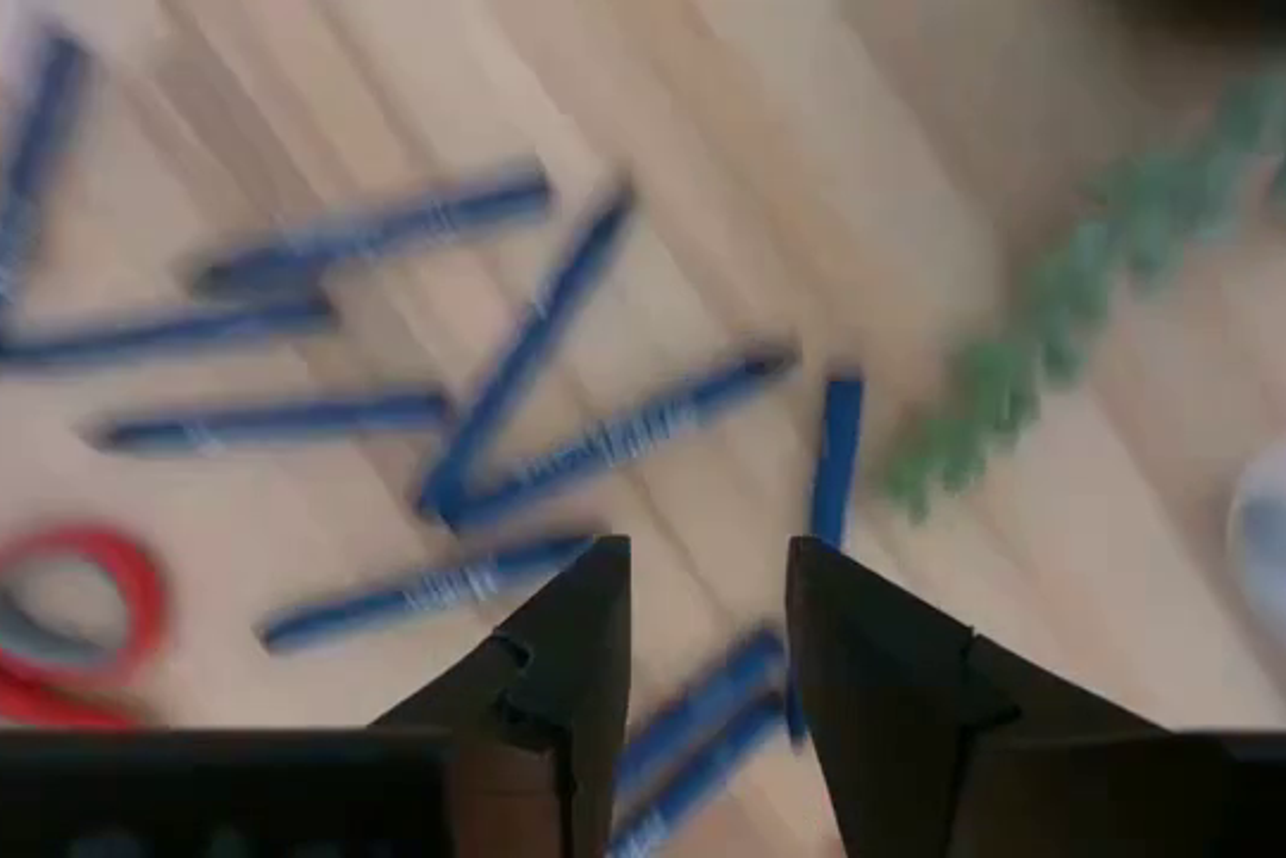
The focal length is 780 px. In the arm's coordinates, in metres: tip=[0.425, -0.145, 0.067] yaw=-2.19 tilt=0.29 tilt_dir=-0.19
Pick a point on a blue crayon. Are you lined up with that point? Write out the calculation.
Blue crayon: at (694, 401)
Going straight down, the gripper lands at: (727, 487)
Offset right in the picture ≈ -0.008 m
Offset up in the picture ≈ 0.019 m
Picture right, in the arm's axes = (cos(yaw), sin(yaw)) = (cos(-2.19), sin(-2.19)) = (-0.580, -0.814)
Picture up, in the arm's axes = (-sin(yaw), cos(yaw)) = (0.814, -0.580)
Move = offset right × picture right + offset up × picture up = -0.008 × (-0.580, -0.814) + 0.019 × (0.814, -0.580) = (0.020, -0.005) m
Target = tip + move = (0.425, -0.145) + (0.020, -0.005) = (0.445, -0.150) m
Length of the move = √(0.020² + (-0.005)²) = 0.021 m
Lined up (within 0.02 m)? 0.021 ≥ 0.02, so no
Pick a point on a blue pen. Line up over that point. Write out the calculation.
Blue pen: at (579, 275)
Going straight down, the gripper lands at: (727, 487)
Offset right in the picture ≈ -0.032 m
Offset up in the picture ≈ 0.046 m
Picture right, in the arm's axes = (cos(yaw), sin(yaw)) = (cos(-2.19), sin(-2.19)) = (-0.580, -0.814)
Picture up, in the arm's axes = (-sin(yaw), cos(yaw)) = (0.814, -0.580)
Move = offset right × picture right + offset up × picture up = -0.032 × (-0.580, -0.814) + 0.046 × (0.814, -0.580) = (0.056, -0.001) m
Target = tip + move = (0.425, -0.145) + (0.056, -0.001) = (0.481, -0.146) m
Length of the move = √(0.056² + (-0.001)²) = 0.056 m
Lined up already (within 0.02 m)? 0.056 ≥ 0.02, so no
